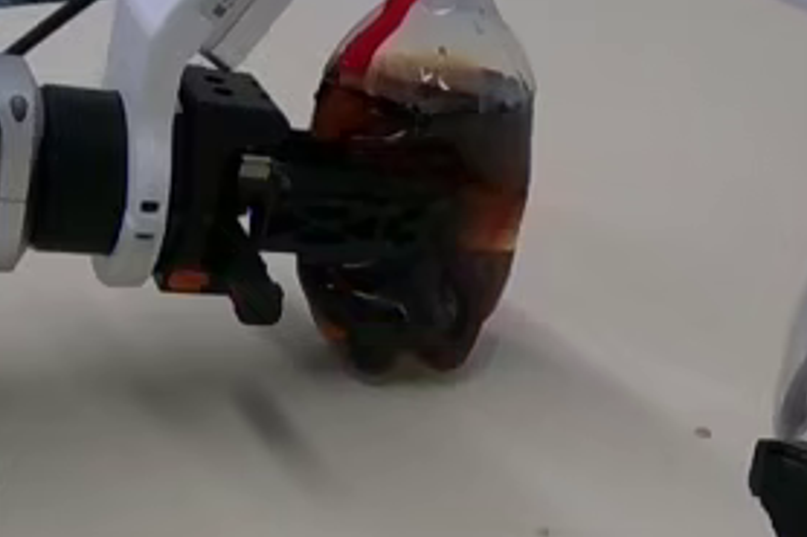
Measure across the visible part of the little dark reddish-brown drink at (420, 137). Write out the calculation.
True span ≈ 6.8 cm
Edges: (311, 128), (528, 146)
Apparent span = √((528 - 311)² + (146 - 128)²) = 218 px
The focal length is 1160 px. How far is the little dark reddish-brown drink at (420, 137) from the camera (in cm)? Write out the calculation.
Distance = focal length × true span / apparent span = 1160 × 6.8 / 218 = 36.2 cm
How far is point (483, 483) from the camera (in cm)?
35.9
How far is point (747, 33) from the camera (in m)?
0.757
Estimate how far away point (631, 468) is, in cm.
36.9
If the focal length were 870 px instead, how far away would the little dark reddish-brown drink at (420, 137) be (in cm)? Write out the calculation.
Distance = focal length × true span / apparent span = 870 × 6.8 / 218 = 27.1 cm
